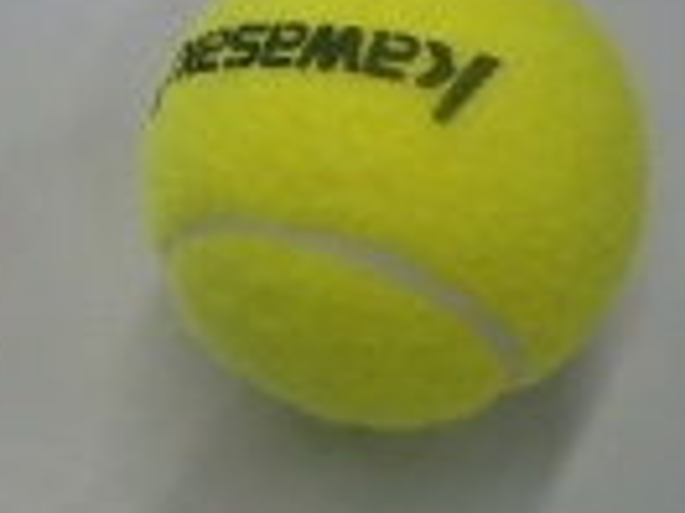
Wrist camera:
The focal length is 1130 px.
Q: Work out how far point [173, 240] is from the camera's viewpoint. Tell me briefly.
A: Point [173, 240] appears at a camera distance of 137 millimetres.
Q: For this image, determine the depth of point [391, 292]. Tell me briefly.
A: The distance between the lens and point [391, 292] is 124 millimetres.
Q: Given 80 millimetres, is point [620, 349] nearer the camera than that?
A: no
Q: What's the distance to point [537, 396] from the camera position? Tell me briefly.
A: Point [537, 396] lies at roughly 176 millimetres from the camera.
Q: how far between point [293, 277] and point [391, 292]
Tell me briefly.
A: Measured point to point, point [293, 277] and point [391, 292] are 11 millimetres apart.
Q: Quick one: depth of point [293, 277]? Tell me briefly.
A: Along the camera's viewing axis, point [293, 277] is 126 millimetres out.
